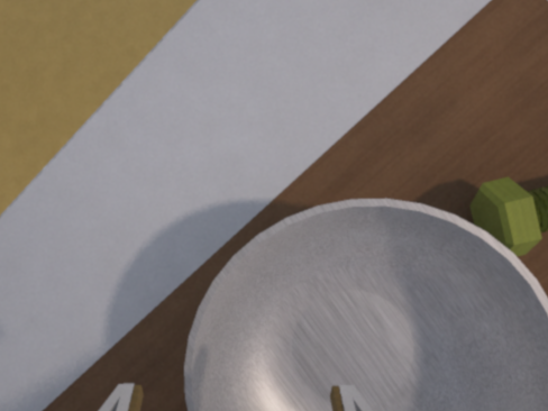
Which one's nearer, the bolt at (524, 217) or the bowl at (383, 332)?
the bolt

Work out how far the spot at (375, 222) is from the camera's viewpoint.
192 mm

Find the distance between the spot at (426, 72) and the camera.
215 mm

